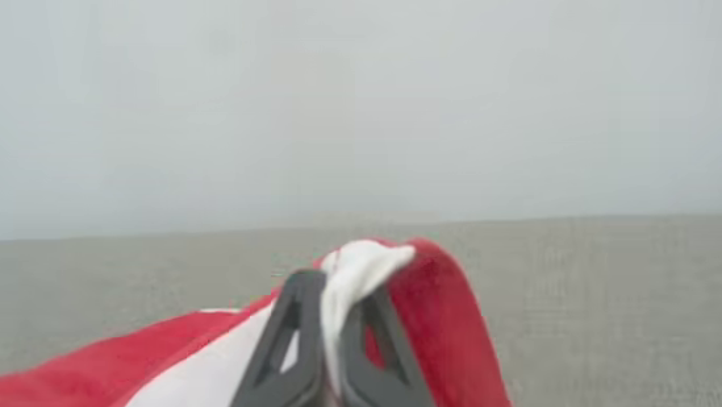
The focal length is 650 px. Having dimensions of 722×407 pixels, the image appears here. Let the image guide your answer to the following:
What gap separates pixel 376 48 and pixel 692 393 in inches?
15.73

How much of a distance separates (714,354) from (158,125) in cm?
54.0

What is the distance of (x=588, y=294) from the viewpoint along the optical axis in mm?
318

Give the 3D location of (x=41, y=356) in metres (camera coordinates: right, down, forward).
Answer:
(-0.179, 0.085, 0.350)

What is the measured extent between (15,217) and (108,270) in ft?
1.245

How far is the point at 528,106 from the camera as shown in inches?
21.95

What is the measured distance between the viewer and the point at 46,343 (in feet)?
1.195

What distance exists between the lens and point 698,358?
26.4cm

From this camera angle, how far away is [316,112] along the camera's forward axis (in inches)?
23.82

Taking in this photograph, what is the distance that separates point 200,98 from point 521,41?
11.75 inches

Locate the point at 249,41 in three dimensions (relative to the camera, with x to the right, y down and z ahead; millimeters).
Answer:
(-100, -144, 592)

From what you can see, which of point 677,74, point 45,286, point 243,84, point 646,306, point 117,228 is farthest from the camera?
point 117,228

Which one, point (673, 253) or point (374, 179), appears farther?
point (374, 179)

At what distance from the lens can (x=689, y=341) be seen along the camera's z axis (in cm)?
27.4

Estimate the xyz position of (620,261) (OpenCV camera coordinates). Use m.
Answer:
(0.139, 0.031, 0.346)

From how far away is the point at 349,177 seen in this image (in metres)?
0.625

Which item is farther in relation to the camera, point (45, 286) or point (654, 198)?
point (654, 198)

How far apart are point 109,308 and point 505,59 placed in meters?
0.364

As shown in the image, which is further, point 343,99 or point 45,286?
point 343,99

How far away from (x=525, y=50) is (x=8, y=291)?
43.5cm

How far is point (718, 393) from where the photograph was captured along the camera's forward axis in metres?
0.244

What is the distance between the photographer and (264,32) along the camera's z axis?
1.919 feet

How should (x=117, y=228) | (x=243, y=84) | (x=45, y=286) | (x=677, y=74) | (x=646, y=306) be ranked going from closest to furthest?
(x=646, y=306)
(x=45, y=286)
(x=677, y=74)
(x=243, y=84)
(x=117, y=228)
